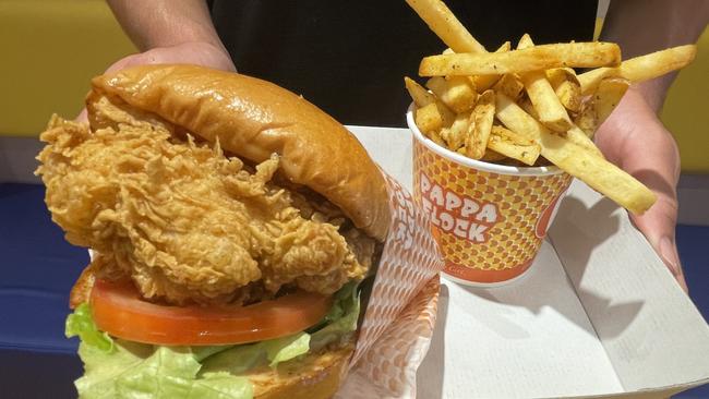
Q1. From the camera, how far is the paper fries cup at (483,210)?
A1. Around 43.7cm.

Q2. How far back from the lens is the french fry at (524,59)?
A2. Close to 39.5cm.

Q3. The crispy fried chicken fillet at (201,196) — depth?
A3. The crispy fried chicken fillet at (201,196) sits about 33.0cm away.

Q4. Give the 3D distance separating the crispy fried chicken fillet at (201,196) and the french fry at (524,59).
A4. Close to 15.6cm.

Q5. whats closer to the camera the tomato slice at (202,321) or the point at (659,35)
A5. It's the tomato slice at (202,321).

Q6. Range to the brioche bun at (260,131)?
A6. Close to 34.4cm.

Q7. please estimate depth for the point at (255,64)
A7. About 58.0cm from the camera.

